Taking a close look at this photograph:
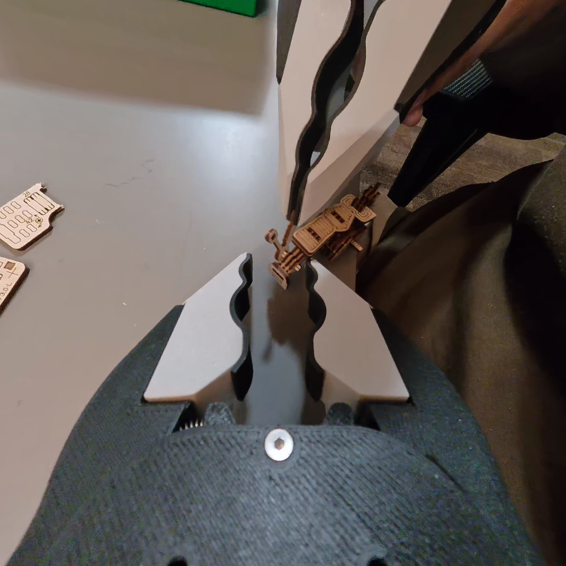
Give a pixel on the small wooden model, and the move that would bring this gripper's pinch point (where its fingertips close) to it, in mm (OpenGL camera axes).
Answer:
[321,235], offset (21, 12, 20)

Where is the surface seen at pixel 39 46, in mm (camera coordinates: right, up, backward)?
(-187, 181, -182)

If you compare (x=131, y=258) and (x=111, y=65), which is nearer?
(x=131, y=258)

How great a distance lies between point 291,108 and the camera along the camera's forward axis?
11.4cm

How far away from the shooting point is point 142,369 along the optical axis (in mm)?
70

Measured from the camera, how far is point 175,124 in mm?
185

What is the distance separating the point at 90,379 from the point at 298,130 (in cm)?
16.7

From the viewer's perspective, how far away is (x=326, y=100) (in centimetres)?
12.0

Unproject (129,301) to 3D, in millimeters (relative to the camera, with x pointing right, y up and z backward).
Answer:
(-92, -11, -142)

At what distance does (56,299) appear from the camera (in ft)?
0.44

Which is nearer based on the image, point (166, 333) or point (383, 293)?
point (166, 333)

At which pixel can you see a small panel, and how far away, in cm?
(26,220), 14.2 cm

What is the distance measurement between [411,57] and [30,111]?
0.24 m

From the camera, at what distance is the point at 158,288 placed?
14.7 cm

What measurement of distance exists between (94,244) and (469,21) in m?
0.20

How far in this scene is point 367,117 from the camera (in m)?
0.10

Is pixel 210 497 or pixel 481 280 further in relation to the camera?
pixel 481 280

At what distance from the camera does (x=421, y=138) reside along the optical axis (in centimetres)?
27.7

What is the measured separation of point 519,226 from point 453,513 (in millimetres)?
179

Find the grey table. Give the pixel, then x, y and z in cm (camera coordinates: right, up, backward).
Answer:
(153,183), at (-9.1, 7.0, -16.7)
